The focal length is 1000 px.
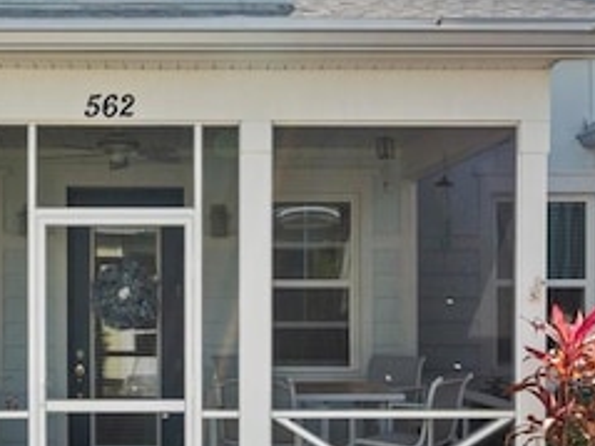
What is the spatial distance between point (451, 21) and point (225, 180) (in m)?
2.14

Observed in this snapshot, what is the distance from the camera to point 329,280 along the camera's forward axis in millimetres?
6097

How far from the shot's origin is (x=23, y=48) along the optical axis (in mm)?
5495

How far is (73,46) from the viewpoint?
5523 millimetres

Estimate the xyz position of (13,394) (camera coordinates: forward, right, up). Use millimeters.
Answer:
(5726, -1687, -1019)

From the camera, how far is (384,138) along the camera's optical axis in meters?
6.18

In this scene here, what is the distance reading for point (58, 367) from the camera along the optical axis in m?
5.69

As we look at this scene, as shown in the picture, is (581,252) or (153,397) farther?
(581,252)

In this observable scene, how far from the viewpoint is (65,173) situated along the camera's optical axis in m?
5.80

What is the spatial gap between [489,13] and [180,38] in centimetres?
394

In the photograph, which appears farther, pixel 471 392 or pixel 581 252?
pixel 581 252

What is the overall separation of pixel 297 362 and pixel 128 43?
2117mm

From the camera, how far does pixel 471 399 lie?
20.4ft

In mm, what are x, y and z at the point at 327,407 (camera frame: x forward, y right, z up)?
(6050, 175, -1115)

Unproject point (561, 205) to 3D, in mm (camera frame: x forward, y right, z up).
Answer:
(8479, 2081, 120)

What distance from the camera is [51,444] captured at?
18.5ft

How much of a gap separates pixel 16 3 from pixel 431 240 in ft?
15.2

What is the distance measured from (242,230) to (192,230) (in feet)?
0.97

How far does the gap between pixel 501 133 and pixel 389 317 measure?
1.27 meters

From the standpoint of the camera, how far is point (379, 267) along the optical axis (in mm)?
6254
